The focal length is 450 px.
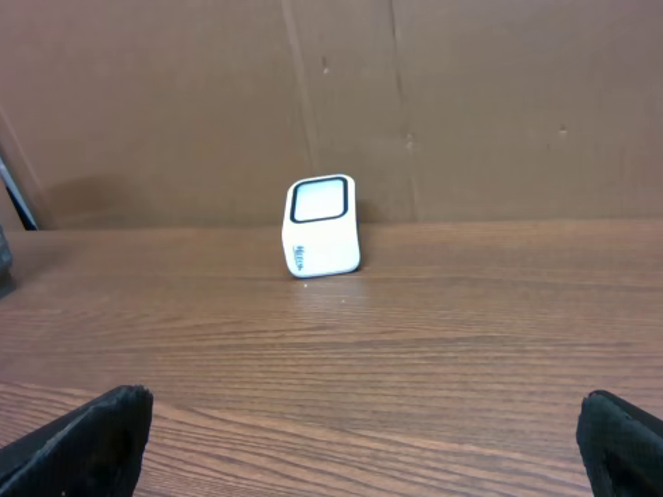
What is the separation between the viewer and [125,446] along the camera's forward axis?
0.296 feet

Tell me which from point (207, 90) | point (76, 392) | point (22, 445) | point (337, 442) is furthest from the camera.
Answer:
point (207, 90)

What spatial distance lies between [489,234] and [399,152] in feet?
0.536

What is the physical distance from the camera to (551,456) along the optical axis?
0.894 feet

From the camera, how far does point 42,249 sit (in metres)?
0.845

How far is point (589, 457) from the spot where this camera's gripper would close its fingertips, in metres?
0.047

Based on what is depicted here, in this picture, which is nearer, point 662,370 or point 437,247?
point 662,370

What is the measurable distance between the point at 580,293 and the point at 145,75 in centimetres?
68.0

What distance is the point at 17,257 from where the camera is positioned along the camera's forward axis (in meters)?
0.828

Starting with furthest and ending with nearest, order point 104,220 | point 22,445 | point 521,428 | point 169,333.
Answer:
1. point 104,220
2. point 169,333
3. point 521,428
4. point 22,445

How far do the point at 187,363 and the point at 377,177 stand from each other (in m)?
0.354

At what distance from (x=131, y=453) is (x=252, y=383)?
31.3cm

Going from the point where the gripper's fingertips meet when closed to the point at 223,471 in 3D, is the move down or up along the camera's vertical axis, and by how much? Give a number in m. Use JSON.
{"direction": "down", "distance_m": 0.120}

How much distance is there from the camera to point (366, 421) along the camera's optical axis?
33.0cm

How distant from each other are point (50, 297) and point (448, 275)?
1.753 feet

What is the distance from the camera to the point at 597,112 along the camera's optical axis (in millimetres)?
491

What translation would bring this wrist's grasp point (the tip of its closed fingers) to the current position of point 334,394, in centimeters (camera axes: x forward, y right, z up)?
(26.7, -0.4, -8.3)

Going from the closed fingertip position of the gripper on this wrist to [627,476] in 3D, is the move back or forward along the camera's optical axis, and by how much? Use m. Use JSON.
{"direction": "back", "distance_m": 0.019}

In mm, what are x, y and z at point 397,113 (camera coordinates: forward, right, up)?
(584, 87, 177)

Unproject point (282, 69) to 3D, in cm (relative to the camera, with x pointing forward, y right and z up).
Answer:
(61.7, -6.5, 24.5)

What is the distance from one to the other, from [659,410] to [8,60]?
1.045 meters

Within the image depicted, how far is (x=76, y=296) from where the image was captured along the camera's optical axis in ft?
2.060

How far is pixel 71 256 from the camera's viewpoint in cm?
77.8

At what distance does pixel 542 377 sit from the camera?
0.331 m

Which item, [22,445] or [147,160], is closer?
[22,445]

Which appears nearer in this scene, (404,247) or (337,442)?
(337,442)

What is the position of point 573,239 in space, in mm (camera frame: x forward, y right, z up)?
(511, 289, 11)
